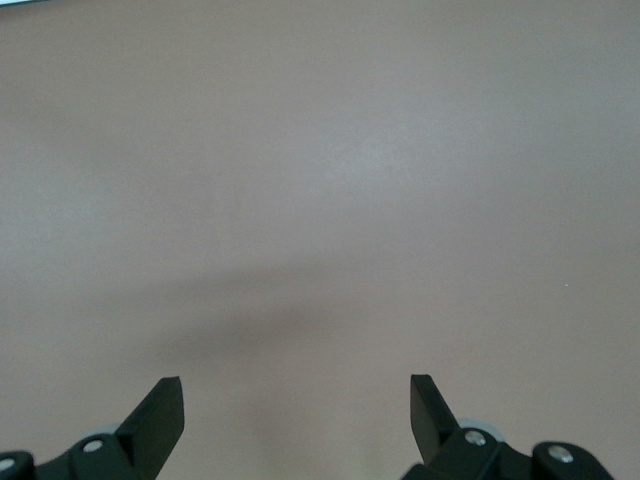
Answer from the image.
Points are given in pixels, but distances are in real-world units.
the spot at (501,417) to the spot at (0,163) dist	965 mm
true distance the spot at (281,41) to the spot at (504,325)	601 mm
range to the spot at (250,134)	632 mm
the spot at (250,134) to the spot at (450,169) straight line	333 mm
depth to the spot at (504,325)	662 mm
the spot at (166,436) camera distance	136 mm
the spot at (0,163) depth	642 mm
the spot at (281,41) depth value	616 mm
